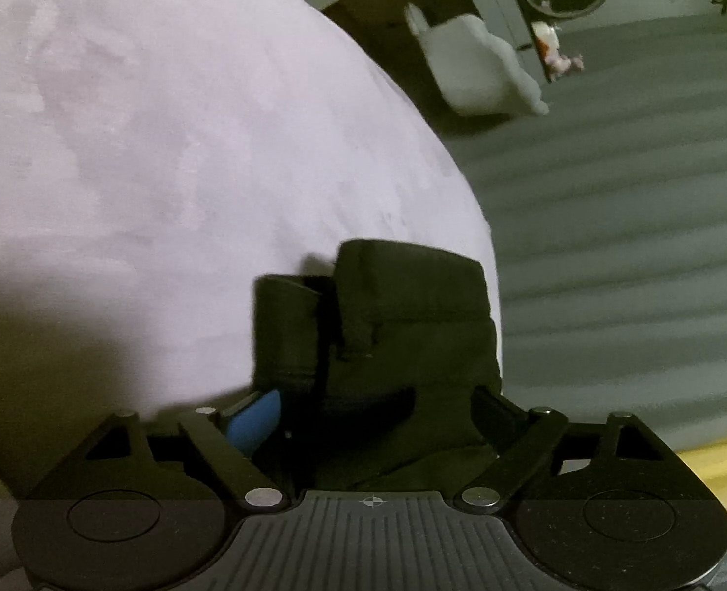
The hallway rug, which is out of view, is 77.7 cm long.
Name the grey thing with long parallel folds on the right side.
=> A curtain
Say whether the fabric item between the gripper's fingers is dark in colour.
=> Yes, it's dark.
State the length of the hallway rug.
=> 77.7 cm
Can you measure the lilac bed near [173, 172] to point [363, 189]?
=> 14.7 cm.
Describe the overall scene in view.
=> A black gripper reaches toward a dark, folded fabric item lying on a broad, pale lilac cloth-covered surface. Grey pleated material hangs on the right, with a white object and some small items in the background at the top.
